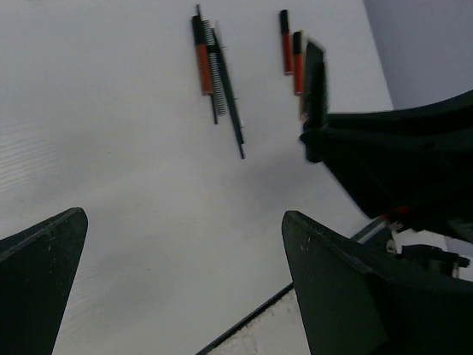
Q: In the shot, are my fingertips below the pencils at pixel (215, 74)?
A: yes
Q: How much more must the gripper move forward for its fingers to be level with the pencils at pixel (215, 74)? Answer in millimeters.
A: 305 millimeters
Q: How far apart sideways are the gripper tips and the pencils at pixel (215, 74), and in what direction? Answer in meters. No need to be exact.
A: right: 0.03 meters
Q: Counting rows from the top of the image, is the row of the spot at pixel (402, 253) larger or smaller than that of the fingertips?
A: larger
